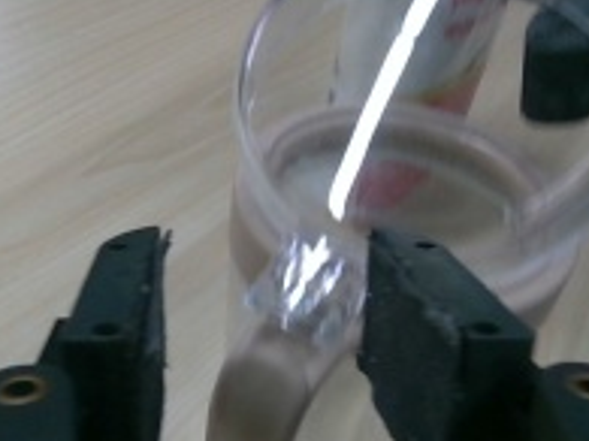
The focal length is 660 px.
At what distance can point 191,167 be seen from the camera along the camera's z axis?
0.310 meters

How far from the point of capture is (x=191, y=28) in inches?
16.72

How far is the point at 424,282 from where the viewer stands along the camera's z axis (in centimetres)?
8.6

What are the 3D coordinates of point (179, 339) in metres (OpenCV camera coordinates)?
(-0.042, 0.043, 0.232)

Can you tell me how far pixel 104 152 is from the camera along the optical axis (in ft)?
1.022

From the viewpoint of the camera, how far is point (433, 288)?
84 millimetres

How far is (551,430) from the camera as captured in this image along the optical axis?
0.067 meters

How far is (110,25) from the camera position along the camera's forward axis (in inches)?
16.36

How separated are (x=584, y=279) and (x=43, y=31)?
1.088ft

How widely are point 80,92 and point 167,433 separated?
21.6 centimetres

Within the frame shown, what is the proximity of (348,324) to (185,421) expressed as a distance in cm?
11.7

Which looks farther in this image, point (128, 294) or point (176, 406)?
point (176, 406)

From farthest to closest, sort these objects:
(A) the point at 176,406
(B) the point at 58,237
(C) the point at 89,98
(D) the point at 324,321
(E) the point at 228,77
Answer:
(E) the point at 228,77, (C) the point at 89,98, (B) the point at 58,237, (A) the point at 176,406, (D) the point at 324,321

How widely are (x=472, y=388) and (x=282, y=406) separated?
53 millimetres

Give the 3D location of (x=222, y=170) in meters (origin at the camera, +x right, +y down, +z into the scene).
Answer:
(-0.035, -0.024, 0.311)

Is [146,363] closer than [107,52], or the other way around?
[146,363]

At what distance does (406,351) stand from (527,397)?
0.017 meters

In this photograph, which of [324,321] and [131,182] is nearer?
[324,321]

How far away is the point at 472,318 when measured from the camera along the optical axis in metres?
0.077

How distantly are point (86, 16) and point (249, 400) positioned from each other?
368mm

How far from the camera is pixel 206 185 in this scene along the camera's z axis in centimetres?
30.1

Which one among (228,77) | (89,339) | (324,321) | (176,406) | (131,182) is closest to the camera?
(89,339)

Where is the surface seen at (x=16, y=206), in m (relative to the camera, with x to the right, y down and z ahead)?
(-0.121, -0.006, 0.274)
